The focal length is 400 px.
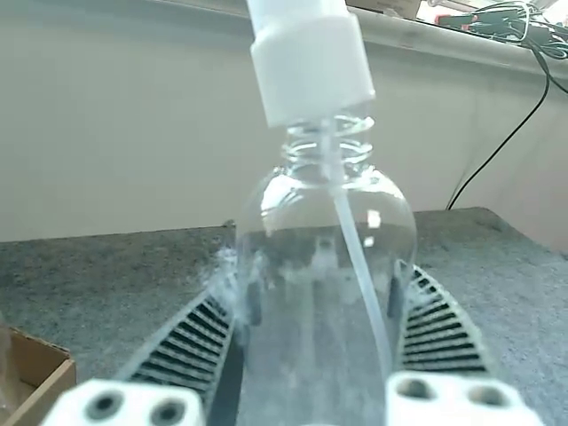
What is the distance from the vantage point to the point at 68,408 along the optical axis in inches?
2.87

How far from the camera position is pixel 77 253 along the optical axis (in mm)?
402

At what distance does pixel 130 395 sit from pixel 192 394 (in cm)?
1.1

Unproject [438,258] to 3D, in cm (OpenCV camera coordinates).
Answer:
(20.1, 6.0, 52.2)

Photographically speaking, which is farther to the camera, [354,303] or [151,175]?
[151,175]

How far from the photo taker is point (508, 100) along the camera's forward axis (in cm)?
65.9

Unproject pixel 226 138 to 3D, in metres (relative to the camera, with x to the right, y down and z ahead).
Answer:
(-0.065, -0.084, 0.455)

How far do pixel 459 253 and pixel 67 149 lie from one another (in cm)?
48.7

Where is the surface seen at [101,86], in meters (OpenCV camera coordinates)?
(-0.168, -0.117, 0.371)

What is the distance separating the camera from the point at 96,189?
16.33 inches

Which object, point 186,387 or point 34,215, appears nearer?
point 186,387

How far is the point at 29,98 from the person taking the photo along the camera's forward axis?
1.147ft

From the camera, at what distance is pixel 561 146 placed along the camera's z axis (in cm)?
80.2

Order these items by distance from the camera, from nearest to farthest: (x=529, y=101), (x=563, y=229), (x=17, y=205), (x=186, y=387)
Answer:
(x=186, y=387) → (x=17, y=205) → (x=529, y=101) → (x=563, y=229)

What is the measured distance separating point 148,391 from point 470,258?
0.537 meters

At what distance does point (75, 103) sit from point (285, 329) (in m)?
0.354

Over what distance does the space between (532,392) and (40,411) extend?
37.4cm

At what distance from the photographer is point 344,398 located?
0.102 metres

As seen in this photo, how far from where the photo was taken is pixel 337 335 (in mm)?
98

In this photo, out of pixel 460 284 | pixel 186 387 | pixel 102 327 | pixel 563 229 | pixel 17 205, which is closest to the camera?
pixel 186 387

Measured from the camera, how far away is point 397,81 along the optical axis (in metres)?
0.528

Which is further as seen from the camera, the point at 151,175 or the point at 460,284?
the point at 460,284

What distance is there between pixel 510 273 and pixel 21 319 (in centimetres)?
54.2
